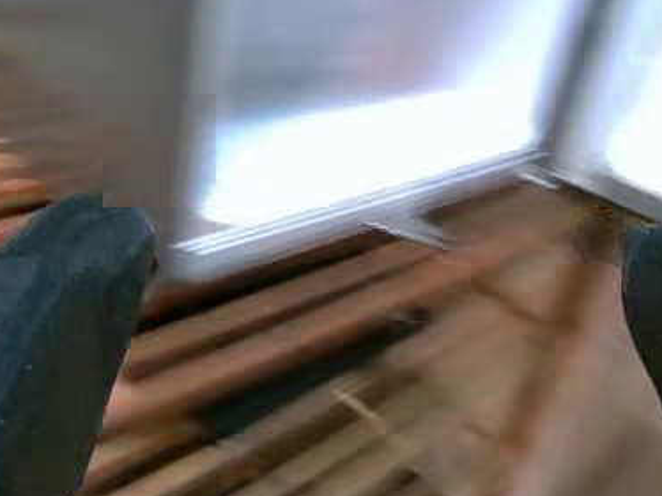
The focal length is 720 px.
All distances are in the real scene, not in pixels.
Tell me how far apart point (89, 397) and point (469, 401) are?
0.737m

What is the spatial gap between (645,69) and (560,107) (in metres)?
0.068

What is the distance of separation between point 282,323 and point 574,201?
28.4 cm

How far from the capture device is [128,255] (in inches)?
3.61

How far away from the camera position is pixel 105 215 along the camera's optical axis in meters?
0.090

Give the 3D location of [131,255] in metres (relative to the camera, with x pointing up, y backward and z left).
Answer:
(-0.001, -0.092, 0.026)

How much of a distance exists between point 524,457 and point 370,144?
1.755 feet

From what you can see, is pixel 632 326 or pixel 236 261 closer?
pixel 632 326

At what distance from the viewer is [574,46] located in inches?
21.59

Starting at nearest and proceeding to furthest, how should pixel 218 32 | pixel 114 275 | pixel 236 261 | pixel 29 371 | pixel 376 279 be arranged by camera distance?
pixel 29 371 < pixel 114 275 < pixel 218 32 < pixel 236 261 < pixel 376 279

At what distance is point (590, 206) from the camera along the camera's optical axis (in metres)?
0.582

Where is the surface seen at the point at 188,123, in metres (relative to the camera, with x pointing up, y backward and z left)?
(0.059, -0.331, 0.067)

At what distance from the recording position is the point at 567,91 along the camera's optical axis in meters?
0.557

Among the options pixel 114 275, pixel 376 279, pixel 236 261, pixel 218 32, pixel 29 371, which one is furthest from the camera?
pixel 376 279

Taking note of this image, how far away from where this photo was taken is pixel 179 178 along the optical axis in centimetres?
34.7

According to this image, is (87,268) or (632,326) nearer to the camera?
(87,268)

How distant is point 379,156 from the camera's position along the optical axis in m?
0.496

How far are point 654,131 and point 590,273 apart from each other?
0.150m

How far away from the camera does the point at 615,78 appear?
21.08 inches

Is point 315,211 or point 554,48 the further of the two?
point 554,48

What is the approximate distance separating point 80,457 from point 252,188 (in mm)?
338

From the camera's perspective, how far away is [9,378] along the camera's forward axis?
6.2 cm

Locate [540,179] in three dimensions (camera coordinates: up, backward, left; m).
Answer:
(0.056, -0.579, -0.170)
